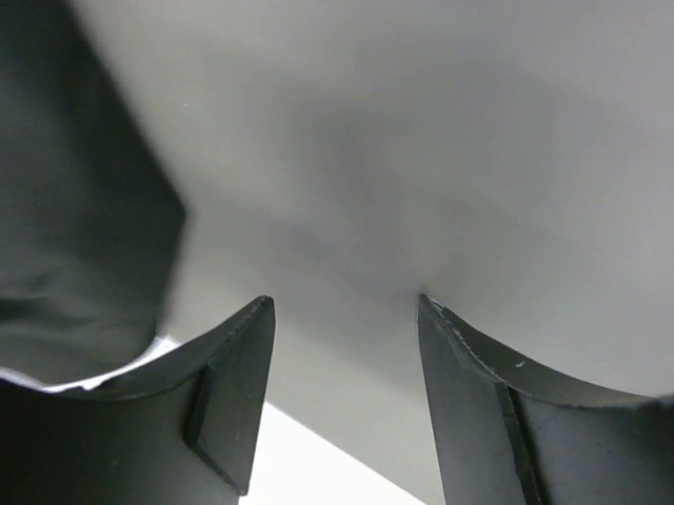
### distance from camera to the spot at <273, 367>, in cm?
Around 21.7cm.

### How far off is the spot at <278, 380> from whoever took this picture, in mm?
Maybe 223mm.

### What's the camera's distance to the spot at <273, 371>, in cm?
The camera is 22.0cm from the spot at <273, 371>.

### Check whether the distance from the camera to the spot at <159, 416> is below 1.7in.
no

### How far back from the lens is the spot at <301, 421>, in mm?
Somewhere near 238mm.

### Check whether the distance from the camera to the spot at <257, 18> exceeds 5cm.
yes

